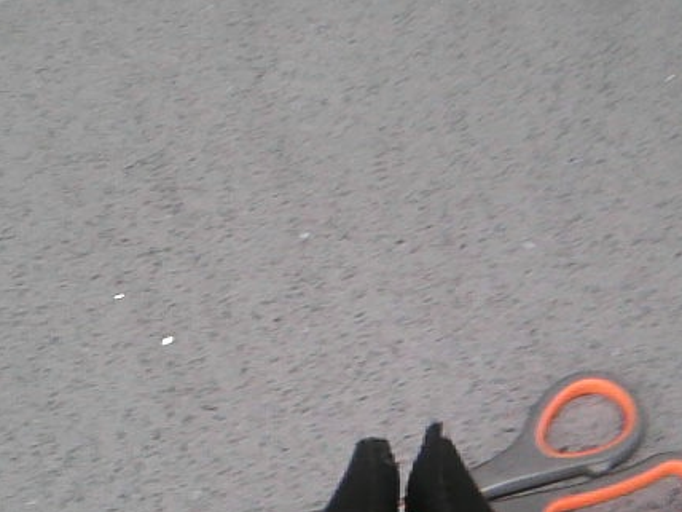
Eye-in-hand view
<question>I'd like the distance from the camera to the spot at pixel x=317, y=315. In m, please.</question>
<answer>0.371 m</answer>
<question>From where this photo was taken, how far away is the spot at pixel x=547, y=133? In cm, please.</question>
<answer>42.4 cm</answer>
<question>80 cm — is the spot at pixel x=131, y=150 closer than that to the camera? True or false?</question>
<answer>true</answer>
